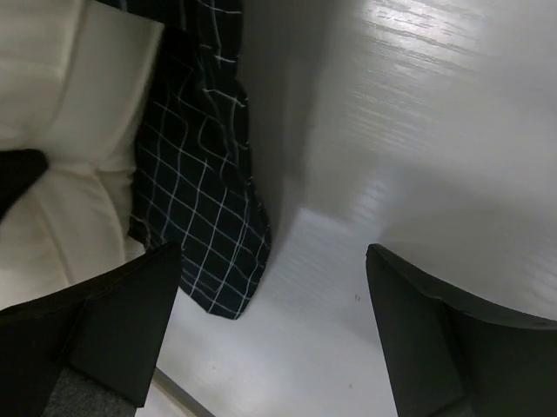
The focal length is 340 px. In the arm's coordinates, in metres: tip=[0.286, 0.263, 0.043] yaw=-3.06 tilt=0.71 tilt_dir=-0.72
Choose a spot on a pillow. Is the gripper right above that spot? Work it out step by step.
Pillow: at (63, 234)
Where the gripper would land: (299, 229)
Error right in the picture ~ -0.115 m
Error up in the picture ~ -0.009 m
Picture right, in the arm's axes = (cos(yaw), sin(yaw)) = (cos(-3.06), sin(-3.06)) = (-0.997, -0.082)
Picture up, in the arm's axes = (-sin(yaw), cos(yaw)) = (0.082, -0.997)
Move = error right * picture right + error up * picture up = -0.115 * (-0.997, -0.082) + (-0.009) * (0.082, -0.997) = (0.114, 0.018) m
New position = tip + move = (0.286, 0.263) + (0.114, 0.018) = (0.400, 0.281) m
Length of the move = sqrt(0.114**2 + 0.018**2) = 0.115 m
Lined up (within 0.02 m)? 0.115 >= 0.02, so no
